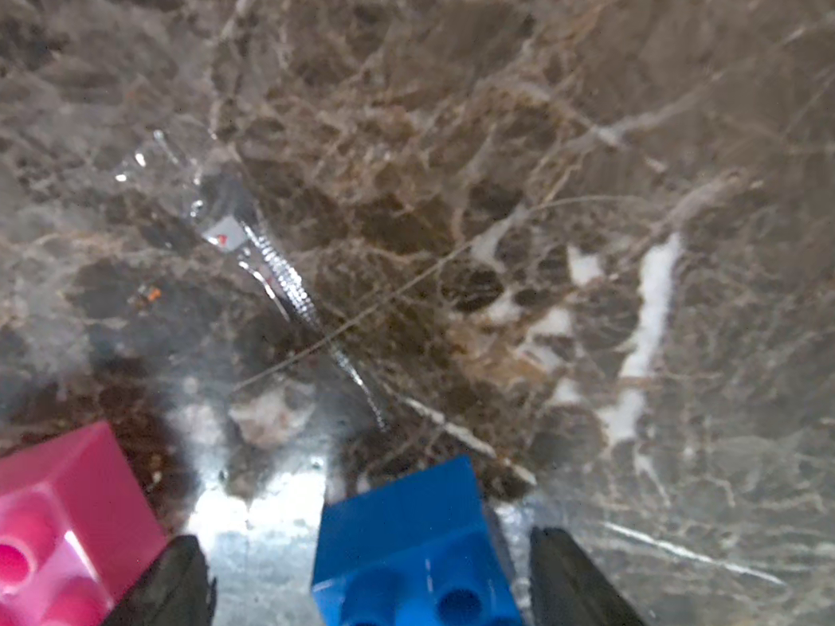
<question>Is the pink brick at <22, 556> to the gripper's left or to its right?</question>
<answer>left</answer>
